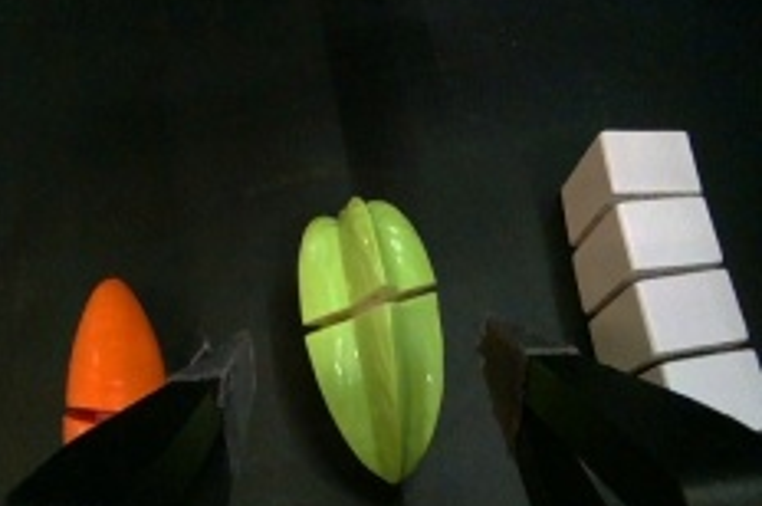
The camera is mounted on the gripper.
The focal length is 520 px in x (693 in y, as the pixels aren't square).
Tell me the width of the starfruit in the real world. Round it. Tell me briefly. Looks like 5cm.
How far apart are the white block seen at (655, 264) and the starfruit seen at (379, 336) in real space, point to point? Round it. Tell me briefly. Estimated: 10cm.
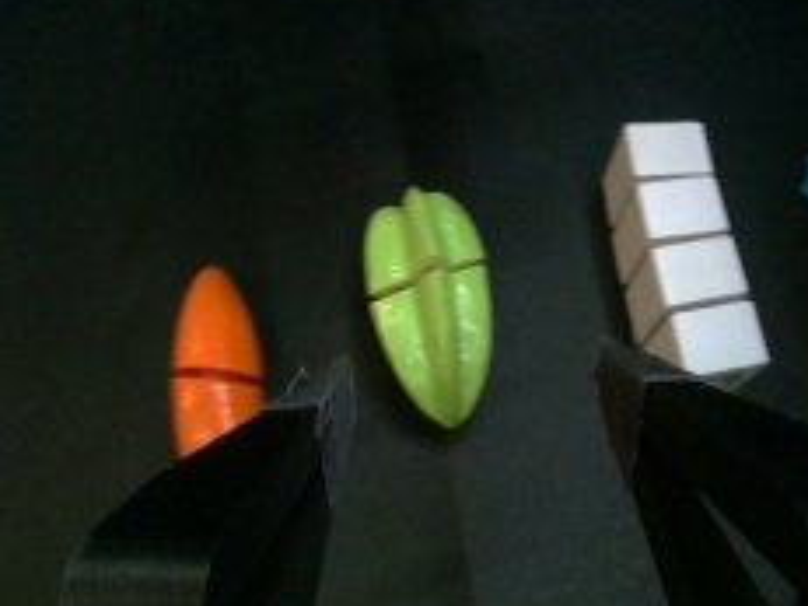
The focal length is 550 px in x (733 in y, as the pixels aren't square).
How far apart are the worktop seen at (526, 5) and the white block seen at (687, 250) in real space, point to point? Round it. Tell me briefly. Estimated: 15cm.
